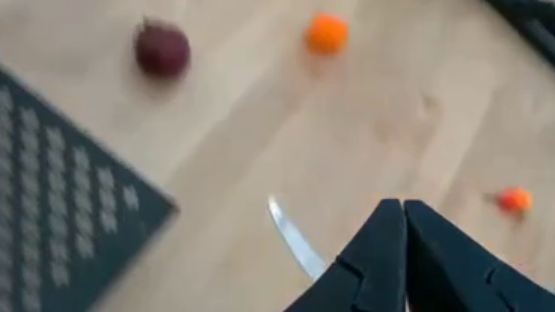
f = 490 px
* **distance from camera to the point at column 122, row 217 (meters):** 0.271
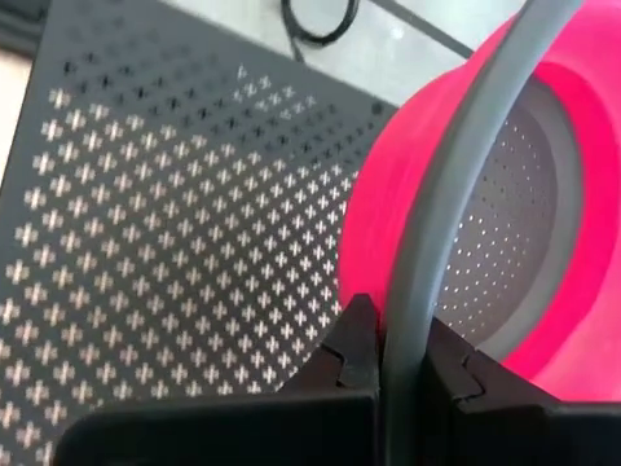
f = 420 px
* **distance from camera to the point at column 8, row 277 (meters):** 0.180
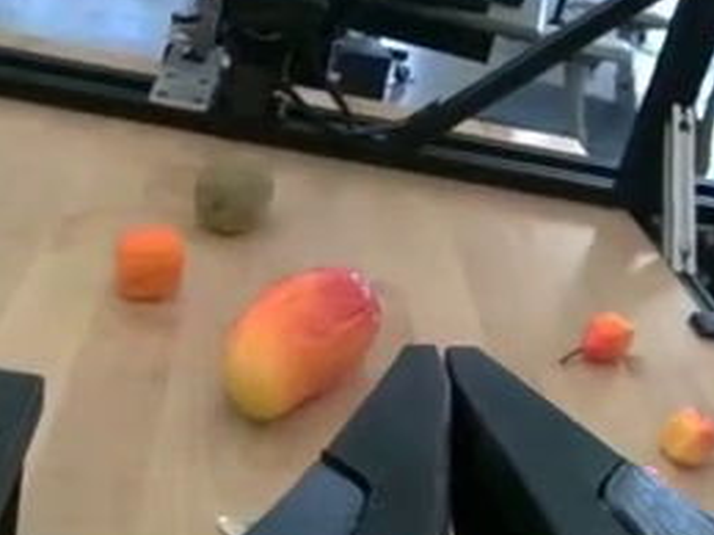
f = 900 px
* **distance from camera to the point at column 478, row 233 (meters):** 0.707
